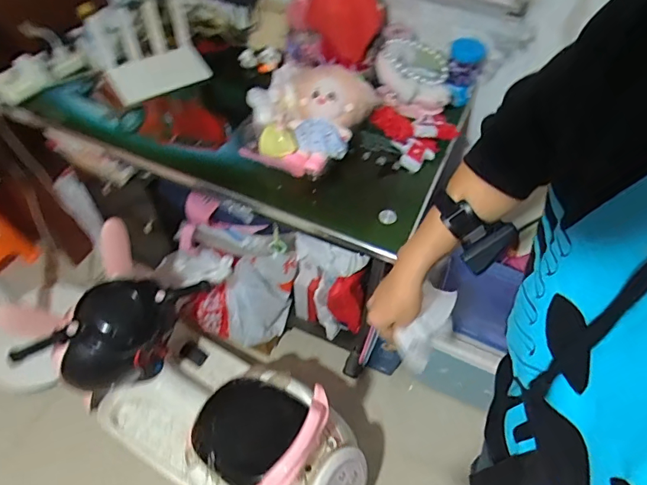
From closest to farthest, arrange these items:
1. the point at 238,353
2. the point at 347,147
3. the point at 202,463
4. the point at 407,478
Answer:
the point at 347,147, the point at 202,463, the point at 407,478, the point at 238,353

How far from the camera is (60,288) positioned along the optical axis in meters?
1.38

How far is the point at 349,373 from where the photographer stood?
1.32 metres

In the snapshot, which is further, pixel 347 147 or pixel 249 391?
pixel 249 391

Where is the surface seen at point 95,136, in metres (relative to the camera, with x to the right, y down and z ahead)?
(-0.474, -0.221, 0.928)

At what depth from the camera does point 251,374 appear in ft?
3.48

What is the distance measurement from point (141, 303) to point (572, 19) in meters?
1.03

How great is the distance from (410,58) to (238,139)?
40.0 cm

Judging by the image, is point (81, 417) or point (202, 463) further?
point (81, 417)

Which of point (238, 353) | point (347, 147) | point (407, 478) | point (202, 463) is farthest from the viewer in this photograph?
point (238, 353)

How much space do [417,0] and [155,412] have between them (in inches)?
45.87

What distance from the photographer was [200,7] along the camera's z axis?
1157mm

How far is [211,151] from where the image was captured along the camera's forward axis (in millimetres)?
877

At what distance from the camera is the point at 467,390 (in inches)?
47.37

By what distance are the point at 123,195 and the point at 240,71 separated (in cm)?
69.3

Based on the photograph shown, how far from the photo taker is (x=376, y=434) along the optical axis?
125.8cm

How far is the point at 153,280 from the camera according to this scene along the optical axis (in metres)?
1.06

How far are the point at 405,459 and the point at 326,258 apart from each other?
62.9 cm

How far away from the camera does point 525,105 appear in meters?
0.48

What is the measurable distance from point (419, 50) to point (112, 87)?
680 mm

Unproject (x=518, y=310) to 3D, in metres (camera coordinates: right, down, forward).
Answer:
(0.135, 0.047, 0.308)

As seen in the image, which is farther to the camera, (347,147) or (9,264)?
(9,264)

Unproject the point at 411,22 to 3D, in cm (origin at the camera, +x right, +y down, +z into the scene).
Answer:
(19.3, -48.4, 97.8)
